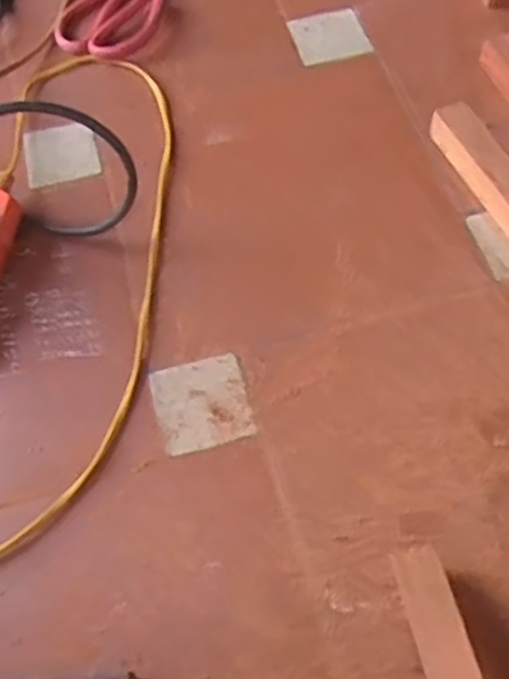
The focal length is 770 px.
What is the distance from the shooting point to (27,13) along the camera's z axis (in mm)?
872

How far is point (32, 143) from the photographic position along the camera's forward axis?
2.558ft

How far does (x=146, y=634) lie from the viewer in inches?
21.48

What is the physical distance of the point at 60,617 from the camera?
1.799 ft

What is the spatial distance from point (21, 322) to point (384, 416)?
0.32 m

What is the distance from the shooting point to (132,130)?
0.78 m

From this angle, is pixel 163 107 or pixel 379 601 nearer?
pixel 379 601

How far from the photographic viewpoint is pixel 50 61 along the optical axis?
0.83 m

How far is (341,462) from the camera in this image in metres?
0.60

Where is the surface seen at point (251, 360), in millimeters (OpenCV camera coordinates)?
(-2, 18, 647)

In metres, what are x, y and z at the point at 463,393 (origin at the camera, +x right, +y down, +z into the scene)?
(0.168, 0.043, 0.623)

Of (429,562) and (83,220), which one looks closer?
(429,562)

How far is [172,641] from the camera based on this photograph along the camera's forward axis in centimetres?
54.3

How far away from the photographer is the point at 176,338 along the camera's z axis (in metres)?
0.66

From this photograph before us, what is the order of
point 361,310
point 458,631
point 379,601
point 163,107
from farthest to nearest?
point 163,107
point 361,310
point 379,601
point 458,631

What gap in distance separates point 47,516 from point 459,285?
393 millimetres

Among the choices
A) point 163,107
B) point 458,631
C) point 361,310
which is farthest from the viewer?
point 163,107

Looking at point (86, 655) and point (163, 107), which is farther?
point (163, 107)

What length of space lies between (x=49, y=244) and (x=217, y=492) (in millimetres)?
293

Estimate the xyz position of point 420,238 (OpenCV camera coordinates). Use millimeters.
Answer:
(151, -92, 704)

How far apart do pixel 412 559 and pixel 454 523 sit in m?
0.06

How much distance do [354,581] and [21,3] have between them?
2.398 feet

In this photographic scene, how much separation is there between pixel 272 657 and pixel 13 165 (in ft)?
1.71
